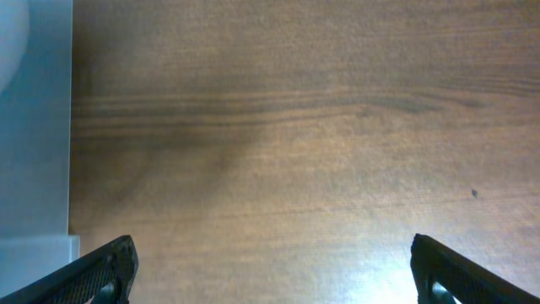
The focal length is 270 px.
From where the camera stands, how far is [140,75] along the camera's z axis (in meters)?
0.226

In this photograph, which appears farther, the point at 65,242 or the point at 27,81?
the point at 27,81

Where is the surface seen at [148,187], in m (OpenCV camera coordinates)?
(-0.091, 0.028, 0.211)

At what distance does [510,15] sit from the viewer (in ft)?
0.784

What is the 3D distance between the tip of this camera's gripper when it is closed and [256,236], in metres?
0.114

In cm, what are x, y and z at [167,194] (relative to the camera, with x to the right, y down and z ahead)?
(-7.7, 3.3, 21.0)

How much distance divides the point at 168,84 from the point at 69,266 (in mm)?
178

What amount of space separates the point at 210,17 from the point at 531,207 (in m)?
0.301

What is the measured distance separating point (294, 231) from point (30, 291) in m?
0.165

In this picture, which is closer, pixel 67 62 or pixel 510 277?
pixel 510 277

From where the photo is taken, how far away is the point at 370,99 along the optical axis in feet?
0.737

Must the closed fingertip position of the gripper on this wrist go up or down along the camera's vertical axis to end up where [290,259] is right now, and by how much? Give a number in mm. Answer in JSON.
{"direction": "down", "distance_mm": 45}

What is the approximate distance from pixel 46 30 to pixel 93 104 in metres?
0.079

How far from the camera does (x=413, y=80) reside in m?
0.228

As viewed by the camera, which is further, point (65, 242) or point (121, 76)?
point (121, 76)

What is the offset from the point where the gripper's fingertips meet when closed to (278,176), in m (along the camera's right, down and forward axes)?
(0.008, -0.015, 0.118)

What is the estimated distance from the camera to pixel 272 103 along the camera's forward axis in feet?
0.732

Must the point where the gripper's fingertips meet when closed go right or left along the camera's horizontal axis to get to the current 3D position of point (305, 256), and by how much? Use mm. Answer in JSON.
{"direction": "right", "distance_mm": 29}

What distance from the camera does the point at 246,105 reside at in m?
0.223

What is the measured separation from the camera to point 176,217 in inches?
8.14

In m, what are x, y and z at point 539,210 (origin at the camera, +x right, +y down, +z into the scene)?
(0.210, 0.046, 0.210)

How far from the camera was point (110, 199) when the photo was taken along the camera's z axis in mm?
209

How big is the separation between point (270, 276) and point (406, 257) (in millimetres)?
102

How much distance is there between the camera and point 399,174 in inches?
8.42

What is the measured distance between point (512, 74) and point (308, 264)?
233 millimetres
